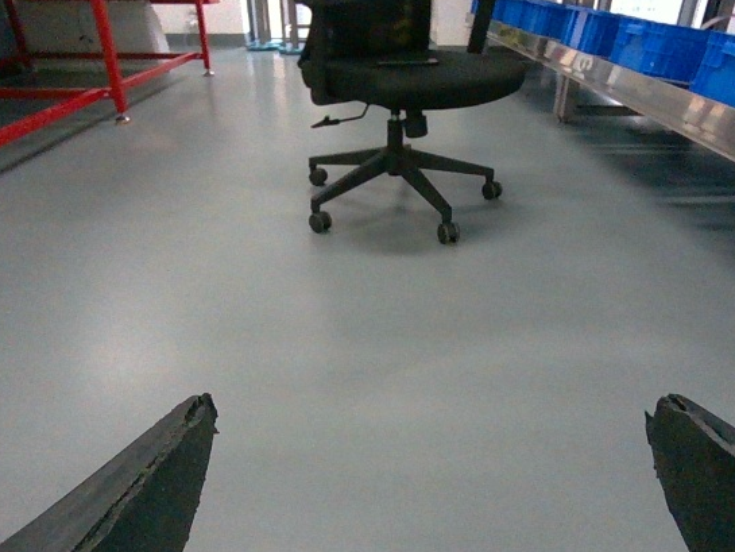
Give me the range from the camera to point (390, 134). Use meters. Depth: 1.665 m.
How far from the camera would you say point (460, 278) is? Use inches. 52.0 in or so.
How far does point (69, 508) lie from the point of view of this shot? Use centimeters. Maybe 7.3 cm.
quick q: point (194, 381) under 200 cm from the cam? Yes.
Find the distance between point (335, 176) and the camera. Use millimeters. I'd say 1957 mm.
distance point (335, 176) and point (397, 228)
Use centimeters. I get 48.9 cm.
